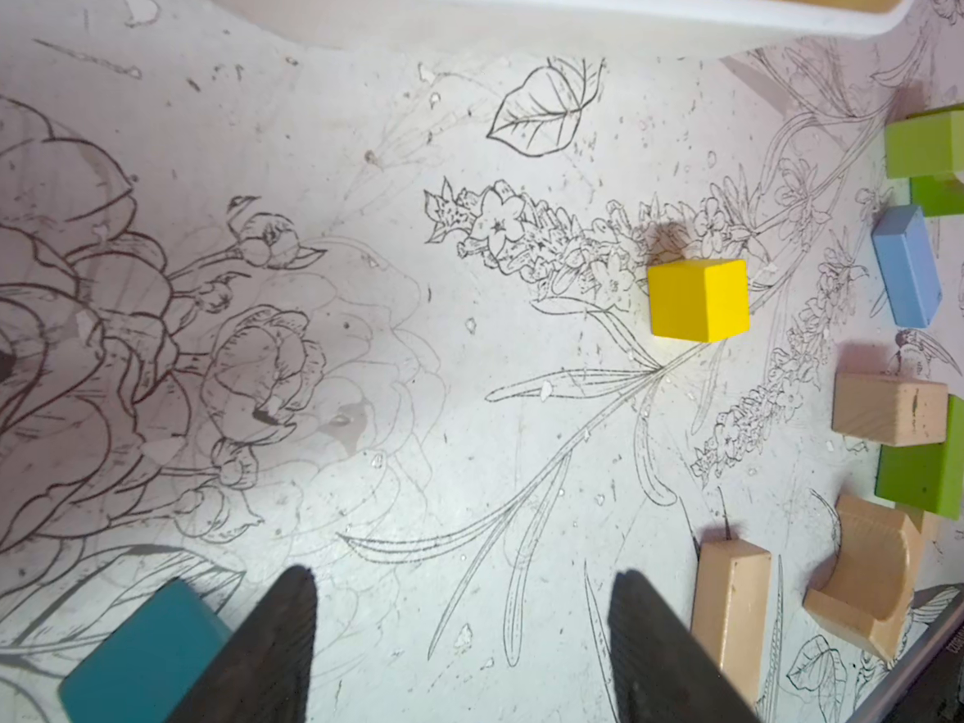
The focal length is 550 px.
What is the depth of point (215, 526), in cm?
13.2
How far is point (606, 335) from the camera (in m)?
0.200
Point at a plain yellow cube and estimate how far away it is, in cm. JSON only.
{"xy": [699, 296], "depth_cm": 19.3}
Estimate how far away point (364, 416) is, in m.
0.152
